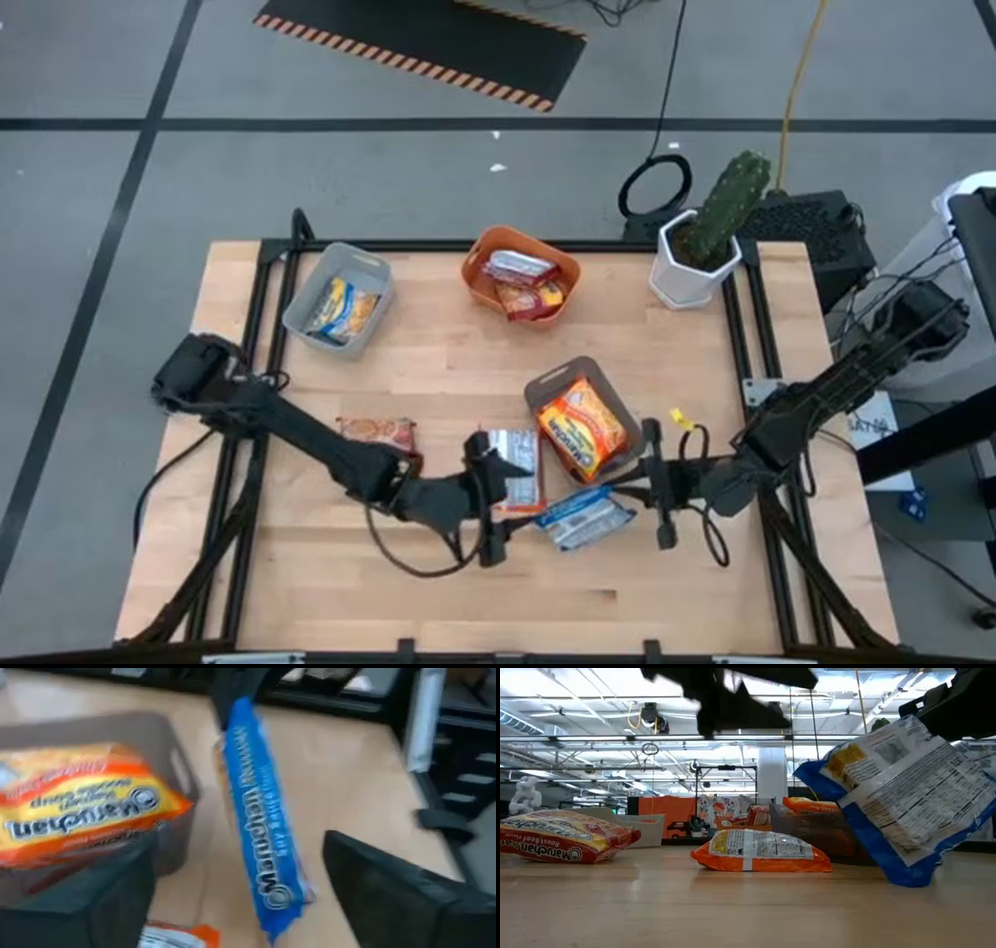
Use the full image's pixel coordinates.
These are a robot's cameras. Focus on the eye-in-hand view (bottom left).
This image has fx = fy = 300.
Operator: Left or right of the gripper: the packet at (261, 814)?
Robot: Right.
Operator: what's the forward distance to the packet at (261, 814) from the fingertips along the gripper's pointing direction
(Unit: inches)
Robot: 1.7 inches.
